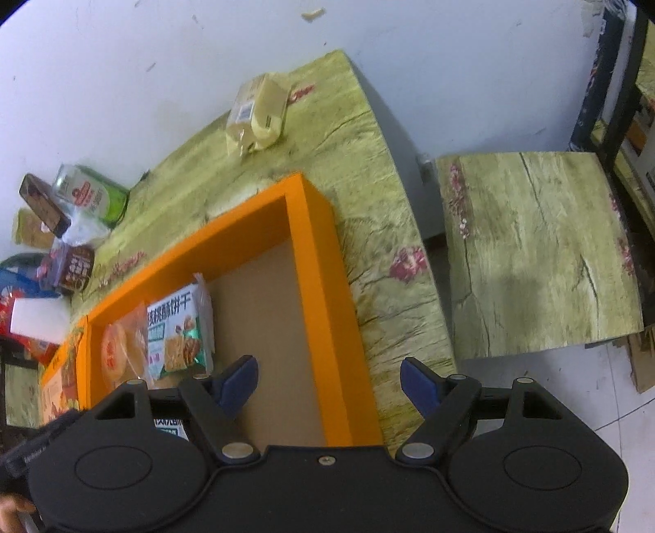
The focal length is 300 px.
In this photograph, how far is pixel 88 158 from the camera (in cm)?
39.2

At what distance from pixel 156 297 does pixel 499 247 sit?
1.726ft

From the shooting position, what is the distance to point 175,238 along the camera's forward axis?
1.177 ft

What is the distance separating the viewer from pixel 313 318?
174mm

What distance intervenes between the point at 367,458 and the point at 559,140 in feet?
2.582

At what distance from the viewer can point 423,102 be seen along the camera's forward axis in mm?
436

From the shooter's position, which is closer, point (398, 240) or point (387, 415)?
point (387, 415)

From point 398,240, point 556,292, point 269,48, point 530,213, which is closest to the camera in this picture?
point 398,240

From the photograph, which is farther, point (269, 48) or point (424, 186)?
point (424, 186)

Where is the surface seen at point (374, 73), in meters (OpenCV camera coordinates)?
(0.068, -0.323, 0.378)

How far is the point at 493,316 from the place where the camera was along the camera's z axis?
17.92 inches

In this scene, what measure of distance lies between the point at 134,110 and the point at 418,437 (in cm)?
53.1

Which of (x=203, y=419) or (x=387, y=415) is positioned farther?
(x=387, y=415)

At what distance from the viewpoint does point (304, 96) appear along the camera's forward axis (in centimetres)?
32.6

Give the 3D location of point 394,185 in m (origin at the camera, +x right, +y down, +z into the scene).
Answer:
(0.053, -0.083, 0.235)

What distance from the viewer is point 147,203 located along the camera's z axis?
43.9 centimetres

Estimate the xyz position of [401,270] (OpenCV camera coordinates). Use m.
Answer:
(0.051, -0.012, 0.214)

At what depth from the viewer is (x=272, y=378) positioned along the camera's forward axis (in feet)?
0.768

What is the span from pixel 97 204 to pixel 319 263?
1.670ft

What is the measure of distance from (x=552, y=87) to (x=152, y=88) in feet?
2.271

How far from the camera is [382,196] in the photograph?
0.778 ft

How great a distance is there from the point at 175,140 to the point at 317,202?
1.228ft

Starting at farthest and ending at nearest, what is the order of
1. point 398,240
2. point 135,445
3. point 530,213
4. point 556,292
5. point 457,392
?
point 530,213
point 556,292
point 398,240
point 457,392
point 135,445
